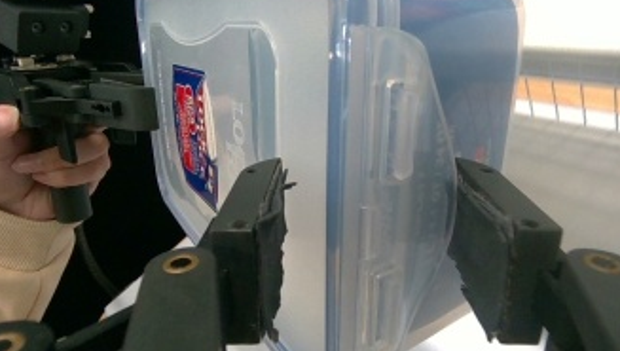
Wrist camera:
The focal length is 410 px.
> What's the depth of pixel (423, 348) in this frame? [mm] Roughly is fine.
Pixel (423, 348) sits about 306 millimeters away.
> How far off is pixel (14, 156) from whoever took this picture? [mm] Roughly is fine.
Close to 278 millimeters.
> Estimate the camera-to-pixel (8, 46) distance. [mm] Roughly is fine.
About 266 millimeters.
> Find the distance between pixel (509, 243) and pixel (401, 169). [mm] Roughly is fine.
About 25 millimeters apart.
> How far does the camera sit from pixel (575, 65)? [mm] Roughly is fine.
The camera is 324 millimeters from pixel (575, 65).
